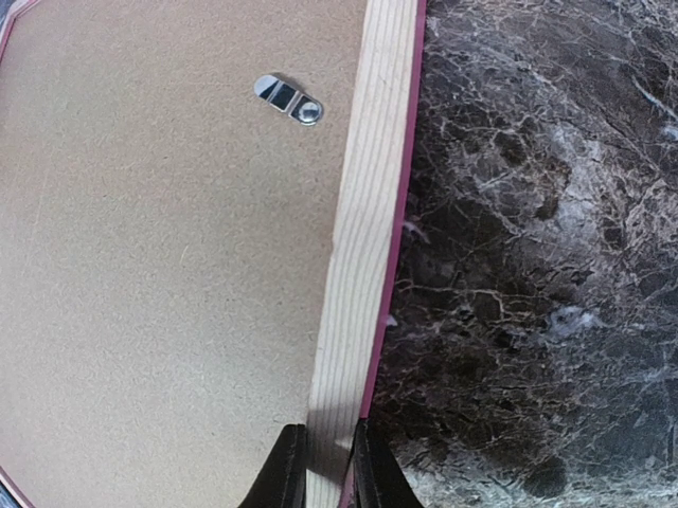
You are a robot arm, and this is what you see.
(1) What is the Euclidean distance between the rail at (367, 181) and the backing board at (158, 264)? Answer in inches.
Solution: 3.4 inches.
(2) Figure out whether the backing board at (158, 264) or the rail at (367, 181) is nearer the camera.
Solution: The rail.
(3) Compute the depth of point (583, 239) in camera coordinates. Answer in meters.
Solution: 0.086 meters.
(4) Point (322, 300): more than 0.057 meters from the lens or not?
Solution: Yes.
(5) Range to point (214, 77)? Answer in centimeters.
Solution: 12.4 centimeters.
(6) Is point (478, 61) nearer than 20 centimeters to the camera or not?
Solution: Yes.
